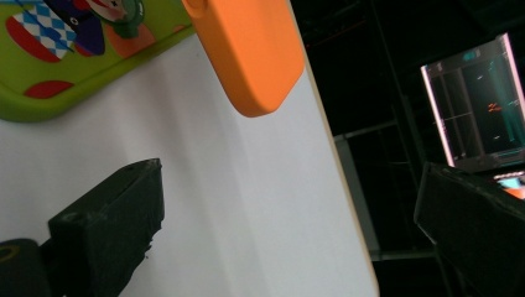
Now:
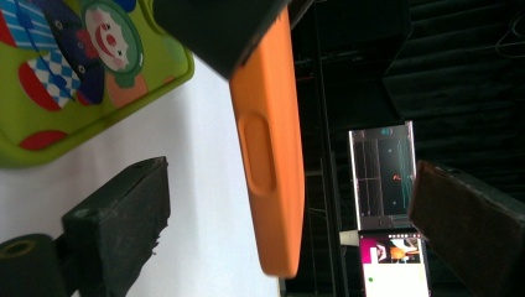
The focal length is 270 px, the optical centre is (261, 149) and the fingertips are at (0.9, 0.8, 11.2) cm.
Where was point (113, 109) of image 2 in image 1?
[119, 59]
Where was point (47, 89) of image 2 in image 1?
[41, 42]
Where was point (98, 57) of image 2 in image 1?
[90, 9]
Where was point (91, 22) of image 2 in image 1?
out of view
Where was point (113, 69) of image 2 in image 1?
[110, 20]
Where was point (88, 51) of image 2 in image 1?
[77, 3]
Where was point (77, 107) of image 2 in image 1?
[78, 58]
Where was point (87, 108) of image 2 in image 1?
[89, 58]
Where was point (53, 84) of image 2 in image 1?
[47, 37]
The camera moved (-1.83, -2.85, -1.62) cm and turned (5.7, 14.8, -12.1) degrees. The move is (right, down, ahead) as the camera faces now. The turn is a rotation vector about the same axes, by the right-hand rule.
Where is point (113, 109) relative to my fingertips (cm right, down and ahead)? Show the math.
Same point in image 1: (119, 59)
Lens distortion: small
Without the rotation = (119, 59) rotated by (-5.7, -14.8, 12.1) degrees = (47, 35)
Shift in y = 35 - 109 = -74 px
Pixels from centre = 35 - 149 = -114 px
Depth = (focal length × move down - pixels from centre × move ahead) / shift = (270 × (-2.85) - (-114) × (-1.62)) / (-74) = (-769.5 - 184.68) / (-74) = -954.18 / (-74) = 12.9 cm
Right of the camera = (x - centre x) × depth / focal length = (113 - 261) × 12.9 / 270 = -7.1 cm
Down from the camera = (y - centre y) × depth / focal length = (109 - 149) × 12.9 / 270 = -1.9 cm
Offset = (right, down, depth) - fingertips = (-7.1, -1.9, 12.9) - (0.9, 0.8, 11.2) = (-8.0, -2.7, 1.7) cm
Is that point where the fingertips would close? no
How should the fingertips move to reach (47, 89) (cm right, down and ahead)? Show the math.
Same point in image 1: (41, 42)
Lens distortion: small
Without the rotation = (41, 42) rotated by (-5.7, -14.8, 12.1) degrees = (-56, -15)
Shift in y = -15 - 89 = -104 px
Pixels from centre = -15 - 149 = -164 px
Depth = (focal length × move down - pixels from centre × move ahead) / shift = (270 × (-2.85) - (-164) × (-1.62)) / (-104) = (-769.5 - 265.68) / (-104) = -1035.18 / (-104) = 10.0 cm
Right of the camera = (x - centre x) × depth / focal length = (47 - 261) × 10.0 / 270 = -7.9 cm
Down from the camera = (y - centre y) × depth / focal length = (89 - 149) × 10.0 / 270 = -2.2 cm
Offset = (right, down, depth) - fingertips = (-7.9, -2.2, 10.0) - (0.9, 0.8, 11.2) = (-8.8, -3.0, -1.2) cm
Is that point where the fingertips would close? no
